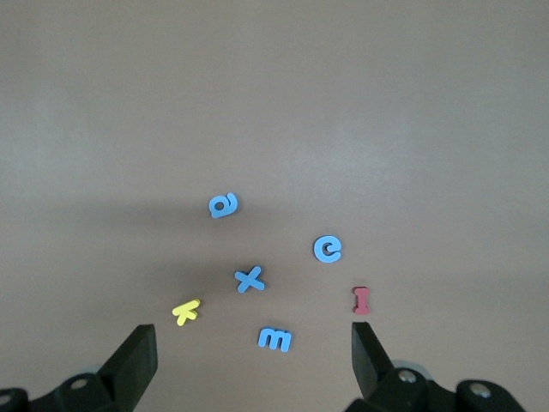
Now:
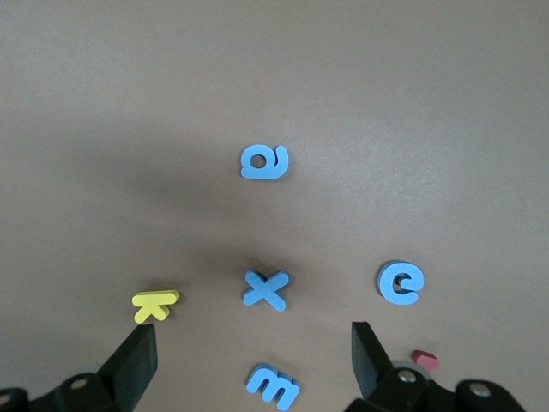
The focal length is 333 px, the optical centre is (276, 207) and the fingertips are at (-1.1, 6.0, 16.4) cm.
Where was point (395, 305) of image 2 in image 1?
[328, 263]
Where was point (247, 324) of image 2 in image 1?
[246, 305]
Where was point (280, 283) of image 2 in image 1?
[256, 273]
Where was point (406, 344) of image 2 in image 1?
[346, 285]
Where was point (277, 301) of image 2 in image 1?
[258, 284]
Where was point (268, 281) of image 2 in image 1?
[249, 274]
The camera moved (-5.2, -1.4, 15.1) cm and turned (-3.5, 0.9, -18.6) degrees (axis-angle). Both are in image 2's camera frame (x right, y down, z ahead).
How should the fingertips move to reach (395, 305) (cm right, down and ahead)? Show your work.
In image 1: (328, 263)
Lens distortion: small
With the camera's turn undone = (328, 263) rotated by (3.5, -0.9, 18.6) degrees = (305, 255)
Parallax in x = 305 - 395 = -90 px
Pixels from centre = 305 - 276 = 29 px
Depth = (focal length * move right - pixels from centre * move ahead) / parallax = (333 * (-5.2) - 29 * 15.1) / (-90) = (-1731.6 - 437.9) / (-90) = -2169.5 / (-90) = 24.1 cm
Right of the camera = (x - centre x) * depth / focal length = (395 - 276) * 24.1 / 333 = 8.6 cm
Down from the camera = (y - centre y) * depth / focal length = (305 - 207) * 24.1 / 333 = 7.1 cm
Offset = (right, down, depth) - fingertips = (8.6, 7.1, 24.1) - (-1.1, 6.0, 16.4) = (9.7, 1.1, 7.7) cm
Between the fingers? no
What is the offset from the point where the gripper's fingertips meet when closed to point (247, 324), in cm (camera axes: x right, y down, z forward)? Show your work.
In image 1: (246, 305)
Lens distortion: small
With the camera's turn undone = (246, 305) rotated by (3.5, -0.9, 18.6) degrees = (215, 269)
Parallax in y = 269 - 324 = -55 px
Pixels from centre = 269 - 207 = 62 px
Depth = (focal length * move down - pixels from centre * move ahead) / parallax = (333 * (-1.4) - 62 * 15.1) / (-55) = (-466.2 - 936.2) / (-55) = -1402.4 / (-55) = 25.5 cm
Right of the camera = (x - centre x) * depth / focal length = (247 - 276) * 25.5 / 333 = -2.2 cm
Down from the camera = (y - centre y) * depth / focal length = (324 - 207) * 25.5 / 333 = 9.0 cm
Offset = (right, down, depth) - fingertips = (-2.2, 9.0, 25.5) - (-1.1, 6.0, 16.4) = (-1.1, 3.0, 9.1) cm
Between the fingers? no
